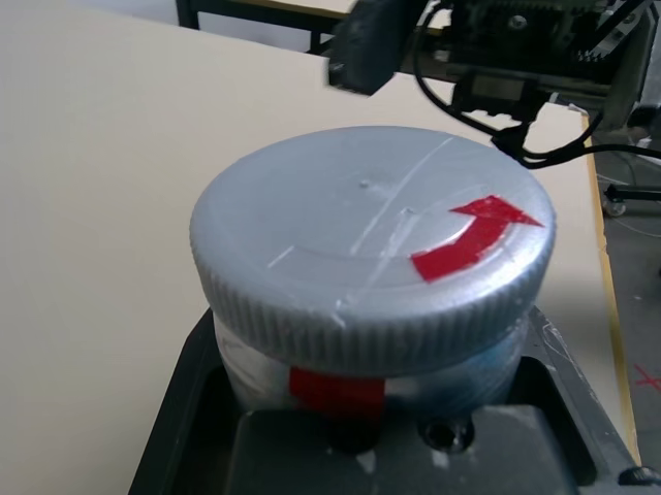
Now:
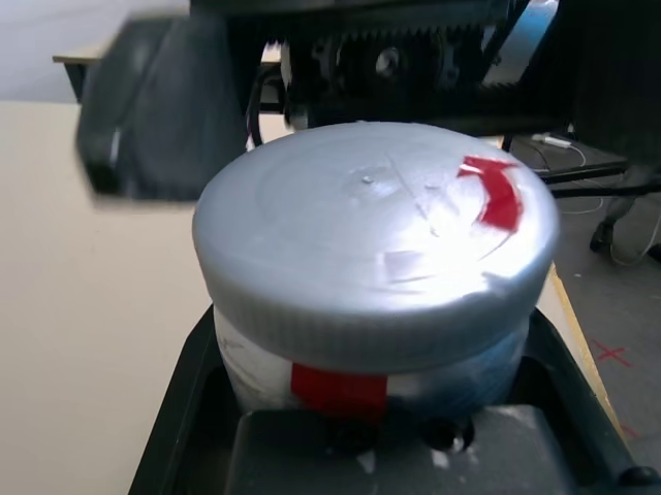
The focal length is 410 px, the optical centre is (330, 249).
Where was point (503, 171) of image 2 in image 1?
moved
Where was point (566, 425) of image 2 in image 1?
on the gripper
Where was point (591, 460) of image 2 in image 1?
on the gripper
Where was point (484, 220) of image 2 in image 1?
moved
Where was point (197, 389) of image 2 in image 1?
on the gripper
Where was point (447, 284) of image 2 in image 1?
moved
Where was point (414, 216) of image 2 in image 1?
moved
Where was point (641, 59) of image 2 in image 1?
out of view
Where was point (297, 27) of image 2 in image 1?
out of view
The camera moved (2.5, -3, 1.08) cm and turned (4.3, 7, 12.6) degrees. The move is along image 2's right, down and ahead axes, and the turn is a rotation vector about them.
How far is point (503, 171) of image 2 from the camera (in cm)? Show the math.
Same point in image 1: it moved, so can't triangulate
Depth by eye ≈ 7.3 cm
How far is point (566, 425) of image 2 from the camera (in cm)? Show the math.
Same point in image 1: it moves with the camera, so can't triangulate
Depth by eye ≈ 6.8 cm
